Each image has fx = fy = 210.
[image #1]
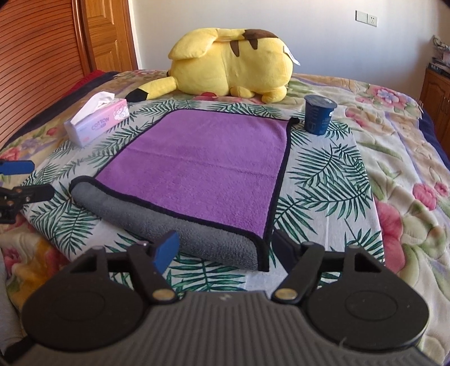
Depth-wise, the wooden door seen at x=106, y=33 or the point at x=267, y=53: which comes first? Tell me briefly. Pretty sure it's the point at x=267, y=53.
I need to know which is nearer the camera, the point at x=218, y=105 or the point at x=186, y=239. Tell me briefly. The point at x=186, y=239, I think.
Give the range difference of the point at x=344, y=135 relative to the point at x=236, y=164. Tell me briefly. Around 7.5cm deeper.
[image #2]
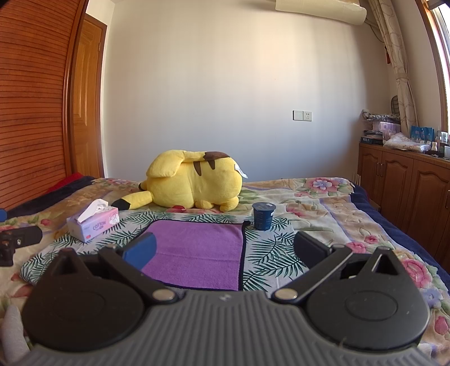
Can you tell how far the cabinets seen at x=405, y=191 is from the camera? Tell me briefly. Approximately 98.1cm.
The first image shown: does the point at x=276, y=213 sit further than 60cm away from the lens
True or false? false
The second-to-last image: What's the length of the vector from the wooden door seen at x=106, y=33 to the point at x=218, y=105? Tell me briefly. Around 154.6cm, point to point.
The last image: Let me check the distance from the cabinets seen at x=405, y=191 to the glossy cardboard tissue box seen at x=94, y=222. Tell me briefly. Somewhere around 161.1cm.
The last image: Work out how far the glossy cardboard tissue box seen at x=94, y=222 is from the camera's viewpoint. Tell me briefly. I'd estimate 49.3cm.
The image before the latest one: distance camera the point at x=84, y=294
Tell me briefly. Roughly 4.8cm from the viewpoint.
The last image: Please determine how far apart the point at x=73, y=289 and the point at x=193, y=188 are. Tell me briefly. Straight line: 74.2cm.
